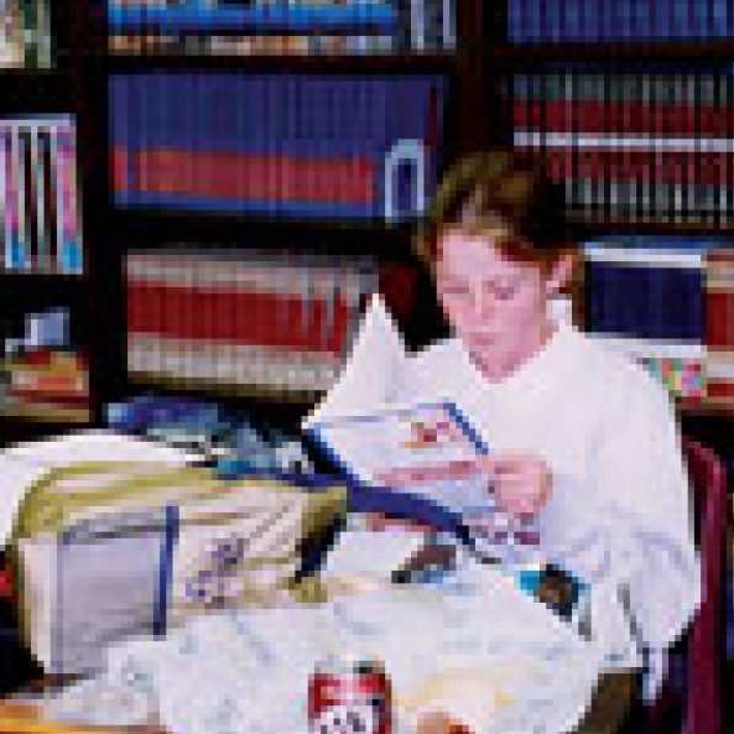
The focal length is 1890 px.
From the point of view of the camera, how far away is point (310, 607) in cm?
206

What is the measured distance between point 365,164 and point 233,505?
178 cm

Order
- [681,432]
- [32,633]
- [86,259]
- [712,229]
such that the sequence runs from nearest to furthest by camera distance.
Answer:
1. [32,633]
2. [681,432]
3. [712,229]
4. [86,259]

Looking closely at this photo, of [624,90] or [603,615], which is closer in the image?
[603,615]

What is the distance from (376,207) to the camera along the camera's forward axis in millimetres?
3727

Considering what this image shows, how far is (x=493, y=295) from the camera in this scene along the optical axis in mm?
2547

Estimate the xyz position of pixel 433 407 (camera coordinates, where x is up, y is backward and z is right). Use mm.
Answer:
(-48, -2207, 78)

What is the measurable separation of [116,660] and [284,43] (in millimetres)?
2012

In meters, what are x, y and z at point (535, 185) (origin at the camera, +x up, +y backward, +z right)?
(0.25, -2.58, 0.23)

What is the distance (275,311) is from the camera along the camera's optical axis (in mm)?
3885

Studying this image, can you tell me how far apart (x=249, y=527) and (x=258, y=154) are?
1.90 m

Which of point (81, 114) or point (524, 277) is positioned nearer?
point (524, 277)

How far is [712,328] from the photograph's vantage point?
3467 mm

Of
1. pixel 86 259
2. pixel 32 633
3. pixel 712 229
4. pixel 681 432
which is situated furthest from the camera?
pixel 86 259

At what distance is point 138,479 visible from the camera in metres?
2.04

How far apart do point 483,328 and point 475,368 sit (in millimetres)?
196

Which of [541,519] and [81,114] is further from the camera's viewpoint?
[81,114]

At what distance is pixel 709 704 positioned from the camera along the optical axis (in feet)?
7.55

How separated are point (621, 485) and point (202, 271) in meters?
1.74

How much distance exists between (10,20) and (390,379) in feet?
6.19

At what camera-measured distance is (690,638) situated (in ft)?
7.63

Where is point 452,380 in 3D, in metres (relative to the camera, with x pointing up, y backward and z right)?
(-0.02, -2.77, 0.13)

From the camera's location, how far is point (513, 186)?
2.56 meters
